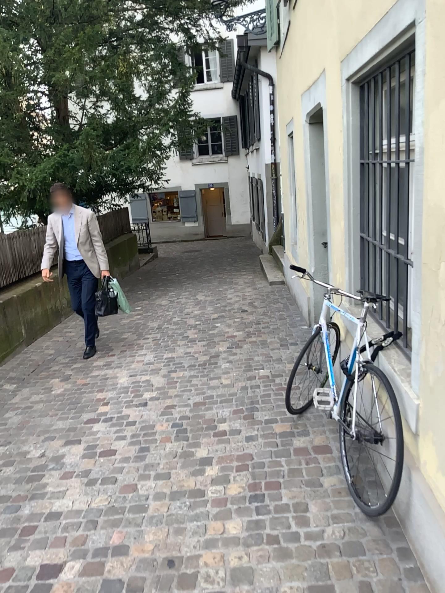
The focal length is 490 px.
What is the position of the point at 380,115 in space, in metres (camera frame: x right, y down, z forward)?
(0.78, -0.86, 2.43)

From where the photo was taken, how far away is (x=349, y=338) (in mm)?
3312

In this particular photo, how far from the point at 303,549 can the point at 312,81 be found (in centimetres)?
340

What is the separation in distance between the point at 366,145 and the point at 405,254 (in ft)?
2.42

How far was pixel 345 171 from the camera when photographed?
3.12 m

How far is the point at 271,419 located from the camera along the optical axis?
10.8 feet

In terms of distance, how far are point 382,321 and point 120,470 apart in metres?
1.74

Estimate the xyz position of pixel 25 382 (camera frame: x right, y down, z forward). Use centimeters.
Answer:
(-185, 87, 465)

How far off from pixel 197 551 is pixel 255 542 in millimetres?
257

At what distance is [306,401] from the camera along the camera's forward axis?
348cm

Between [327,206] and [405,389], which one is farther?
[327,206]

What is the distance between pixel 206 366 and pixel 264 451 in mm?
1708

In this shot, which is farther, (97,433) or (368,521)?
(97,433)

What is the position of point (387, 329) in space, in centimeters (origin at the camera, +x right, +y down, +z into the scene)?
(88, 21, 260)

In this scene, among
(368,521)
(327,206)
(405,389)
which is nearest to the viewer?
(405,389)

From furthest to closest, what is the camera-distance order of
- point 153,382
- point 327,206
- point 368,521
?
point 153,382 > point 327,206 > point 368,521

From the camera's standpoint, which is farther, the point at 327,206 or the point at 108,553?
the point at 327,206

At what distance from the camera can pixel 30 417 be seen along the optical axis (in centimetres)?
384

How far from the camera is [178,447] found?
10.1ft

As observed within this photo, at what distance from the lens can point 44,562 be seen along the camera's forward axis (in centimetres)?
219

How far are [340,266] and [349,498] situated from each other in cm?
153

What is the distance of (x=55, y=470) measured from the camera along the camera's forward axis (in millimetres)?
3010

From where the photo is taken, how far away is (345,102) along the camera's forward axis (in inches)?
116
